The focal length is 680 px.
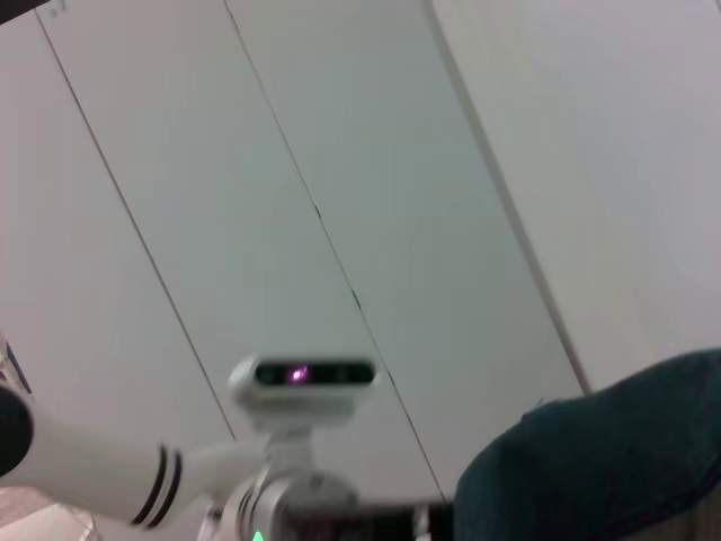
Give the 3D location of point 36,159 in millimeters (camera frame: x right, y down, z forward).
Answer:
(-652, -223, 1357)

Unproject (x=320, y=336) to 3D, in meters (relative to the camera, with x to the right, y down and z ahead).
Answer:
(-0.094, 0.127, 1.357)

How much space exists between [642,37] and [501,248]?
0.671 meters

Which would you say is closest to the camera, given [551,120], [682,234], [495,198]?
[682,234]

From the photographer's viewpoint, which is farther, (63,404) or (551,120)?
(63,404)

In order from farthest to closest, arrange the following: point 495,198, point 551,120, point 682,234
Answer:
point 495,198, point 551,120, point 682,234

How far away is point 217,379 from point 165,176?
0.416 meters

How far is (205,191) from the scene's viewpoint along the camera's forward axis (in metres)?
1.355

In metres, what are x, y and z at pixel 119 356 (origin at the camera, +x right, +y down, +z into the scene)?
(-0.491, 0.167, 1.361)

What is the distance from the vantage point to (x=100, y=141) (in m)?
1.357

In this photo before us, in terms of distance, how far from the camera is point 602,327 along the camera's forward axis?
109.2 centimetres

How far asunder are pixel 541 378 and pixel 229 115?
0.800m

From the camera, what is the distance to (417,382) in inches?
53.23

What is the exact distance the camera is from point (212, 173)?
135.4 centimetres

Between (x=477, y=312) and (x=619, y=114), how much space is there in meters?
0.616

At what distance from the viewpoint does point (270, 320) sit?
1.359 m

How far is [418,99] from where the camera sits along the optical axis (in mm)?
1332

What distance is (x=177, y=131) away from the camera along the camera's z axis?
1.354 metres

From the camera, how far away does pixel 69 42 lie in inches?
53.36

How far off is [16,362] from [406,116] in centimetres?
91.1

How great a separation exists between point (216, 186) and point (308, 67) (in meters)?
0.296

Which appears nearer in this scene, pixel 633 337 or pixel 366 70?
pixel 633 337
